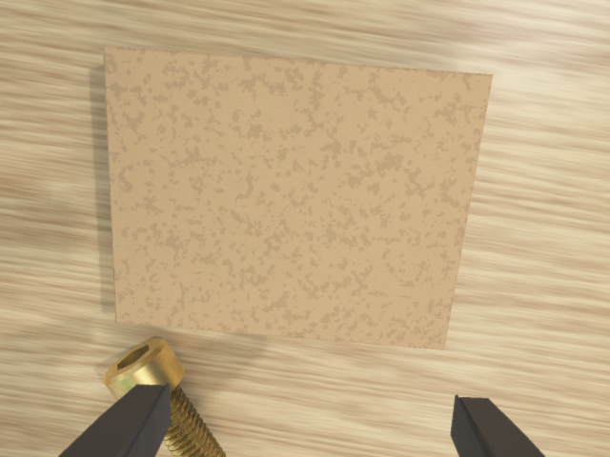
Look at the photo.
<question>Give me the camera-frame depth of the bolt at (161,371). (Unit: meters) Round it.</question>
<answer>Around 0.19 m.</answer>
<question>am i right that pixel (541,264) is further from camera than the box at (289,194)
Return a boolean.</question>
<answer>True</answer>
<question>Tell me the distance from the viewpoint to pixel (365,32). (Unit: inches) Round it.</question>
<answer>Around 7 in.</answer>
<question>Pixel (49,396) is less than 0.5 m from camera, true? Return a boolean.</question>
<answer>True</answer>
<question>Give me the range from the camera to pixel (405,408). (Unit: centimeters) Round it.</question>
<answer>Around 22 cm.</answer>
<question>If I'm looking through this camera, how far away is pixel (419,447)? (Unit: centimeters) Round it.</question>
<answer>Around 23 cm.</answer>
